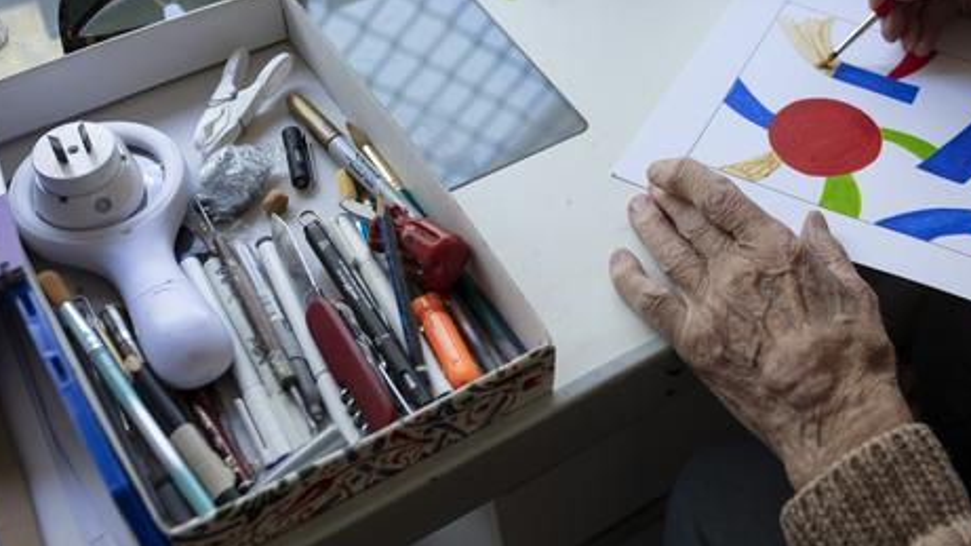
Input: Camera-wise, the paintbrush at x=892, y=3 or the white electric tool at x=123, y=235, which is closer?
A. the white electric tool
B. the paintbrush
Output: A
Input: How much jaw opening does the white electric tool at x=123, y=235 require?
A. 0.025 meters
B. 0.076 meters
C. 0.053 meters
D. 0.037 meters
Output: B
